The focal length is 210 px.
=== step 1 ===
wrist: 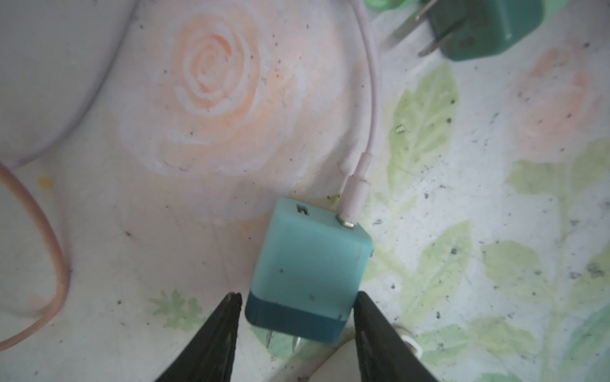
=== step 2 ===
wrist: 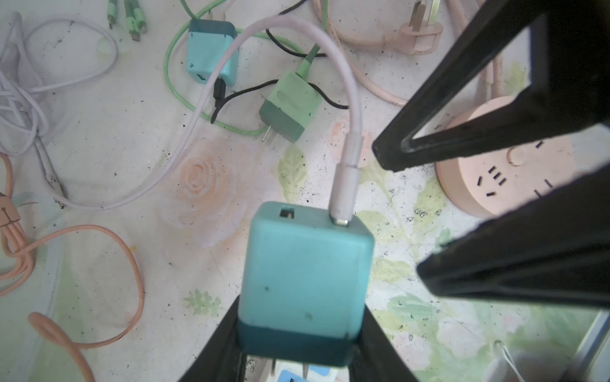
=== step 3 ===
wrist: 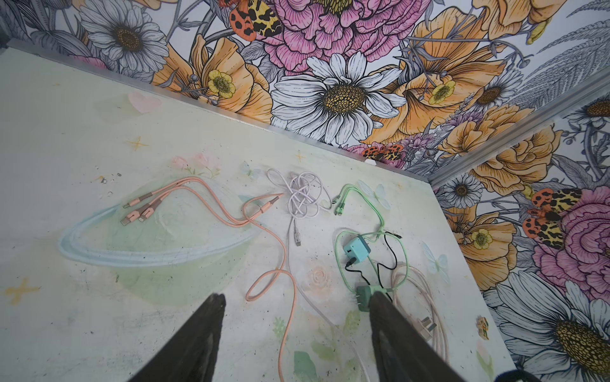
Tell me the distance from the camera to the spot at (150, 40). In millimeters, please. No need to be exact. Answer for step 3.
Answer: 396mm
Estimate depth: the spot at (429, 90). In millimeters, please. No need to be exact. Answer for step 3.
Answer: 537mm
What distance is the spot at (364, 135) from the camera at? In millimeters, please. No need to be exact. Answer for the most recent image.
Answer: 644mm
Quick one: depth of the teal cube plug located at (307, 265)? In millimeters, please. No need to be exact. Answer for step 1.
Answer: 79mm
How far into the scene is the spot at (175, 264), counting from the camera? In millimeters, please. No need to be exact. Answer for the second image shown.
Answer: 204mm
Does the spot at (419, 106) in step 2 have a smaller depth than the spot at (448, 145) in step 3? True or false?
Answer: True
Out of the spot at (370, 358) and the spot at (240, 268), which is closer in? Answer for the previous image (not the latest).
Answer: The spot at (370, 358)
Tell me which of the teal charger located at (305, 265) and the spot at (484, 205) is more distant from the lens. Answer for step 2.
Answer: The spot at (484, 205)
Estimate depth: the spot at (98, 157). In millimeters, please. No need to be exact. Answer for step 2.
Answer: 210mm
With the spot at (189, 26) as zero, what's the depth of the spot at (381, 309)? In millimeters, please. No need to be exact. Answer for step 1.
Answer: 31mm
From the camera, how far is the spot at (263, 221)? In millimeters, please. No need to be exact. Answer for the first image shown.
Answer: 102mm
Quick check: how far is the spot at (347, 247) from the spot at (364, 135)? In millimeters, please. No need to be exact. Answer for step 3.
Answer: 337mm
